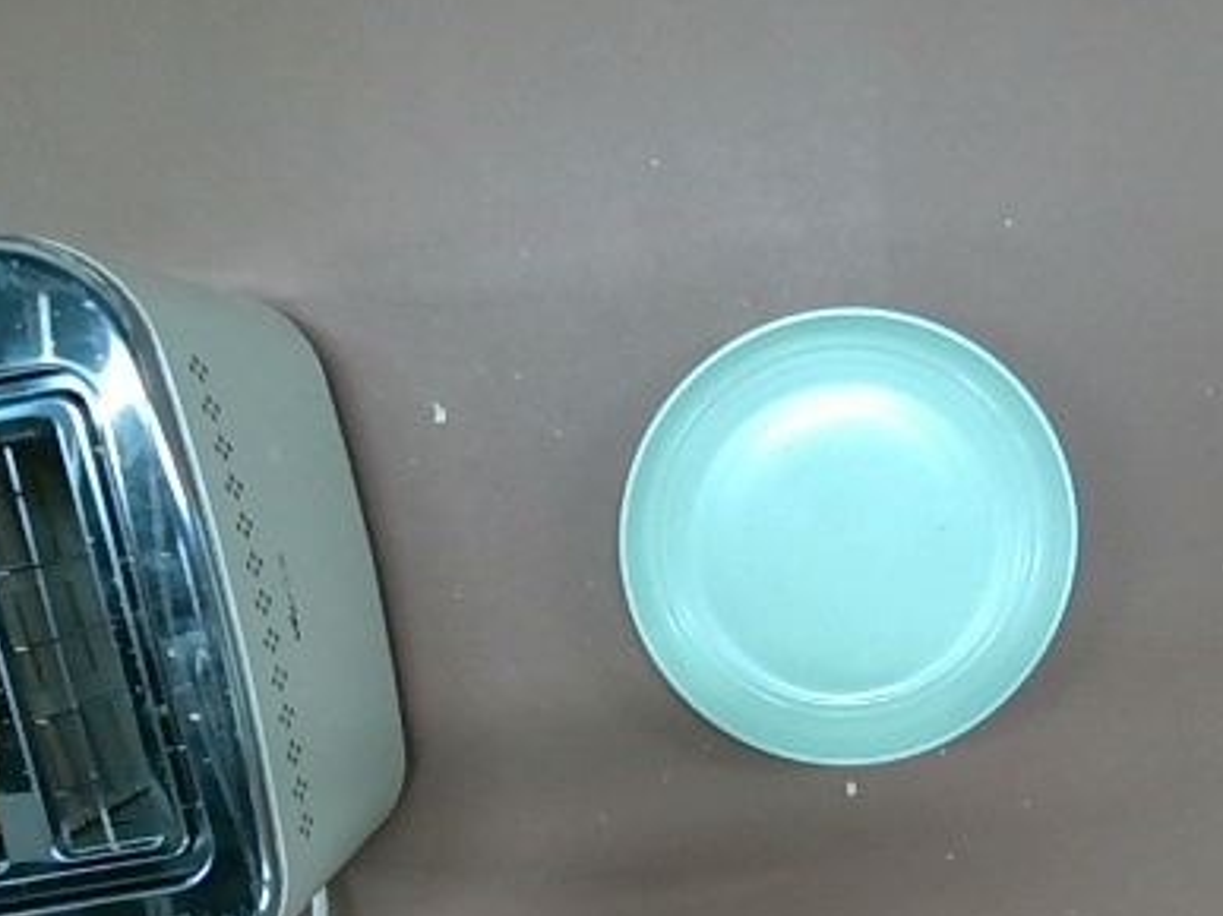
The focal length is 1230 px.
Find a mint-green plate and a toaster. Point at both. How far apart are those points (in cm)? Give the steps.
Mint-green plate: pixel (848, 522), depth ≈ 54.5 cm
Toaster: pixel (109, 450), depth ≈ 36.7 cm
Difference in the image plane ≈ 24.0 cm
Depth difference = 54.5 - 36.7 = 17.8 cm
Total distance = sqrt(difference in the image plane^2 + depth difference^2) = sqrt(24.0^2 + 17.8^2) = 29.9 cm
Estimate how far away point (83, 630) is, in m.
0.410
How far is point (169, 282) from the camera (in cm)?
41.8
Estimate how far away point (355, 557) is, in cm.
51.5
